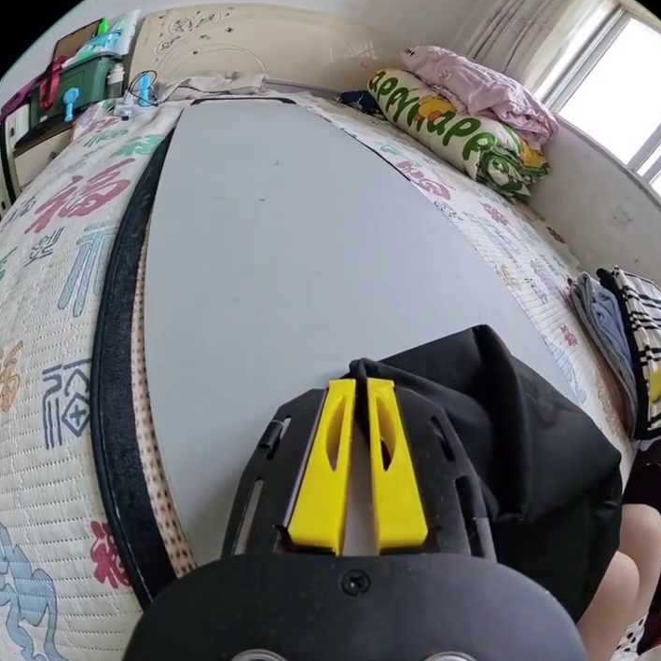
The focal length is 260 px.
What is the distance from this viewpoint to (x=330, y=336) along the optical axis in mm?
261

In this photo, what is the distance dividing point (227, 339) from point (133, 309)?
0.116 metres

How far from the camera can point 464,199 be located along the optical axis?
0.762 metres

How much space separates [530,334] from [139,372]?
1.823 ft

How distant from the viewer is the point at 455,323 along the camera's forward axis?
32.5 centimetres

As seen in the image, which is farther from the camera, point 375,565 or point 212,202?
point 212,202

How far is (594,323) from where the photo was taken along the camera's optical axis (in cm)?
48.9

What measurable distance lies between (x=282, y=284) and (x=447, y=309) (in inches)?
8.50

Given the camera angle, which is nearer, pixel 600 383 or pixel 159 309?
pixel 159 309

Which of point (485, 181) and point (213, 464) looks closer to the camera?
point (213, 464)

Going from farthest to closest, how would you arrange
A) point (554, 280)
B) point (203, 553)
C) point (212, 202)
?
1. point (554, 280)
2. point (212, 202)
3. point (203, 553)

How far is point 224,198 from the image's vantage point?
1.218 feet

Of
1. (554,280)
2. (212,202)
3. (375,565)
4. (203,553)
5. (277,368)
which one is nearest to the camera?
(375,565)

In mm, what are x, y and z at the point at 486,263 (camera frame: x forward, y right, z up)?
(469, 307, 148)

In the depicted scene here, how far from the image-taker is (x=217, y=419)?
190 millimetres

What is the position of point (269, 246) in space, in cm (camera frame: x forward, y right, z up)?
(32.1, -7.6, 10.5)

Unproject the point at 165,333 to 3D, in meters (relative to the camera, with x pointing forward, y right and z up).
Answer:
(0.223, -0.154, 0.003)

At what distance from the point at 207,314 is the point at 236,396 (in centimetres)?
9.0

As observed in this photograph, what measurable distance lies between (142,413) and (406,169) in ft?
2.885

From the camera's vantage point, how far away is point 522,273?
0.555 m

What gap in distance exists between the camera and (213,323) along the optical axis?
240 millimetres

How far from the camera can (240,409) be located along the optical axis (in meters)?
0.198

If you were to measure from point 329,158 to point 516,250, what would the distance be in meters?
0.585
